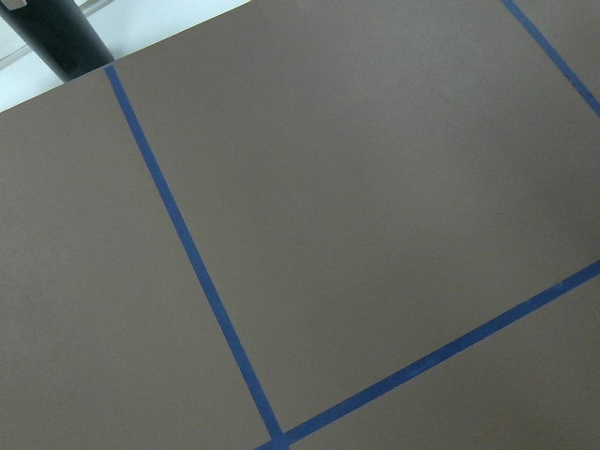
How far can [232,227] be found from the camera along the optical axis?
396mm

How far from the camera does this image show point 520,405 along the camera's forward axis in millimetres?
345

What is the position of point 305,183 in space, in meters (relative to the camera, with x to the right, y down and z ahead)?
(0.004, -0.041, 0.404)

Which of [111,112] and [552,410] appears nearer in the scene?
[552,410]

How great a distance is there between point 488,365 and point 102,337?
324 mm

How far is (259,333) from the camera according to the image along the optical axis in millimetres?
370

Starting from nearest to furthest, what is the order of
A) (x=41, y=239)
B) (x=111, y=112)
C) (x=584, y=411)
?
(x=584, y=411) < (x=41, y=239) < (x=111, y=112)

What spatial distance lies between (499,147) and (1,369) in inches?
19.01

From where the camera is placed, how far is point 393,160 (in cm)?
40.5

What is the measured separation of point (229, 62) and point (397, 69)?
0.168m

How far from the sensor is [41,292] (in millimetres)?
388

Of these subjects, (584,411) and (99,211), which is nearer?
(584,411)

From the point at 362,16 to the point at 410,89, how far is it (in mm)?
97

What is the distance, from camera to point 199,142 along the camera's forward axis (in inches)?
16.51

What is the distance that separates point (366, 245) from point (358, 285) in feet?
0.120

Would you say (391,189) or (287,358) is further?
(391,189)

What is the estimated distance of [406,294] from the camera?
1.219ft

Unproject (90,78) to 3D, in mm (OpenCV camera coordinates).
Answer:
(-214, -152, 443)

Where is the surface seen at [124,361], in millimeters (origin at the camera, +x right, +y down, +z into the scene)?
(-149, 113, 369)

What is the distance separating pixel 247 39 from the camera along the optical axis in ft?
1.466

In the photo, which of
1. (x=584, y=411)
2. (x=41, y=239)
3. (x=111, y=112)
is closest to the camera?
(x=584, y=411)

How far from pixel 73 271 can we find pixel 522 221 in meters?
0.402

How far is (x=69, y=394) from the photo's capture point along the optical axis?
364 millimetres
